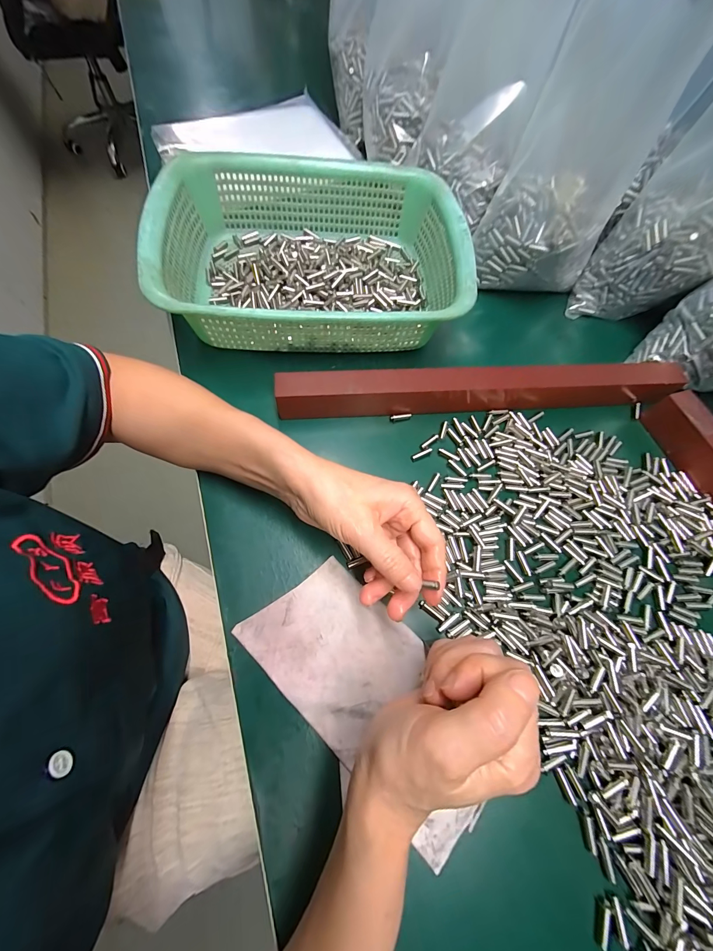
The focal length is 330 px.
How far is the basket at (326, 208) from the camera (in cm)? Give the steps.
Opposite edges: (136, 253), (474, 253)
Real size: about 34.7 cm
Size in pixels = 474 - 136 = 338 px
Depth = focal length * real size / size in pixels = 330 * 34.7 / 338 = 33.9 cm
